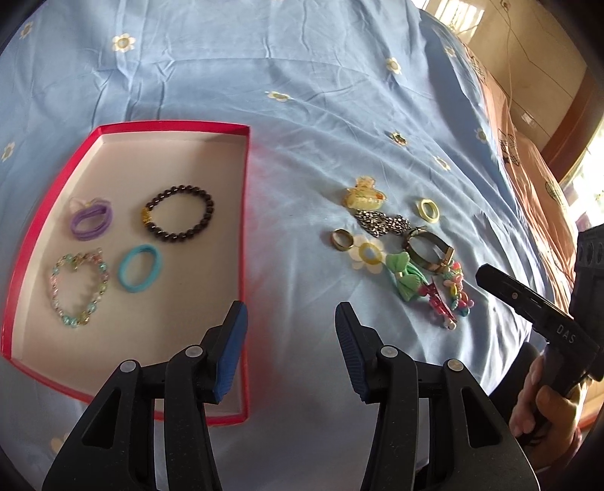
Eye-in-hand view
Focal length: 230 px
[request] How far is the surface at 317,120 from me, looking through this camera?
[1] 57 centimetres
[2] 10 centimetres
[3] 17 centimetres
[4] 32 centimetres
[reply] 4
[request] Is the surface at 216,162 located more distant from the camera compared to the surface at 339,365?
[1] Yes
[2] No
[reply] 1
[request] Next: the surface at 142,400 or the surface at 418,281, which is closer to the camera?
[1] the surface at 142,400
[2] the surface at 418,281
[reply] 1
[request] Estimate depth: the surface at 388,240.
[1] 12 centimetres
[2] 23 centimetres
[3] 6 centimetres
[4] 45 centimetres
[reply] 2
